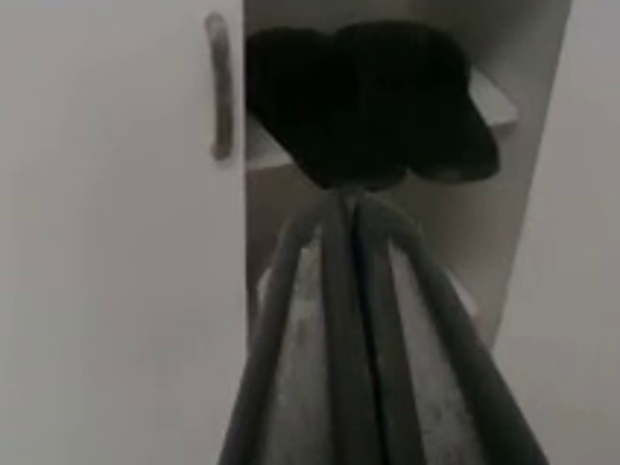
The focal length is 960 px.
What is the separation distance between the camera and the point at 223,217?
1.767 ft

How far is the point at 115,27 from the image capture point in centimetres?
44.6

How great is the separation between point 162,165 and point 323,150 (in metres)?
0.125

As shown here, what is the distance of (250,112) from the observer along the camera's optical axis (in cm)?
64.7

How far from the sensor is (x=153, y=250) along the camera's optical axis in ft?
1.748

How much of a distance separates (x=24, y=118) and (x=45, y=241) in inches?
2.94

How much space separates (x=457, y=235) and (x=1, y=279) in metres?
0.398

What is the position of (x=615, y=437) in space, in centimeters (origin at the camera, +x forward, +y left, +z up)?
(72.5, -22.7, -15.3)

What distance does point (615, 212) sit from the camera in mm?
620

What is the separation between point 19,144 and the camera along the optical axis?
18.18 inches

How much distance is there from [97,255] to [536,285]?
314mm

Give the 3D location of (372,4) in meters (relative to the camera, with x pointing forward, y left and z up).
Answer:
(0.783, -0.049, 0.182)

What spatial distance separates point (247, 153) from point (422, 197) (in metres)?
0.270

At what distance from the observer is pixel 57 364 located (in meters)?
0.555

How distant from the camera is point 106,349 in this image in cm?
56.4

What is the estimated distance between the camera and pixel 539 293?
68.0 cm

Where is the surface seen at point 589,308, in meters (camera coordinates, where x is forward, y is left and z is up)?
(0.669, -0.190, -0.052)
